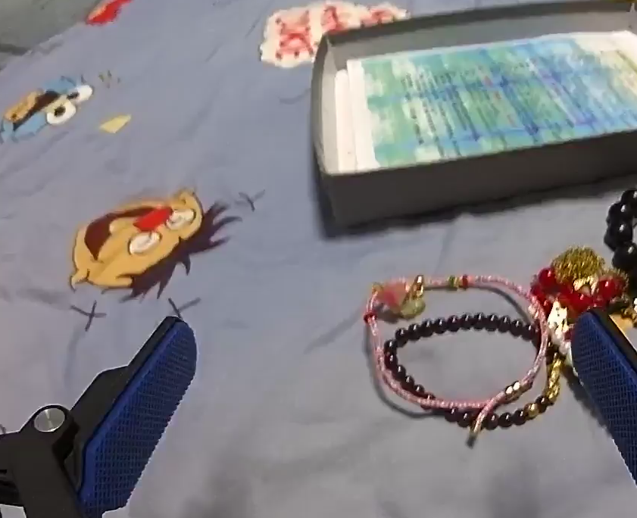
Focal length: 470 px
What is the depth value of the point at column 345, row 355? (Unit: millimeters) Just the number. 197
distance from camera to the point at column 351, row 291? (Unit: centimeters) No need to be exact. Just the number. 22
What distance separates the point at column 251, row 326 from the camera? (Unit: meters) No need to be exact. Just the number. 0.21
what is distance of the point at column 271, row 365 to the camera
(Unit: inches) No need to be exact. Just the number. 8
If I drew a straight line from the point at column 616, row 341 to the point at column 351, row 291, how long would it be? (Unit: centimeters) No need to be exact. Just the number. 14
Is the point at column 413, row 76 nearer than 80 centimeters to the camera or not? Yes.
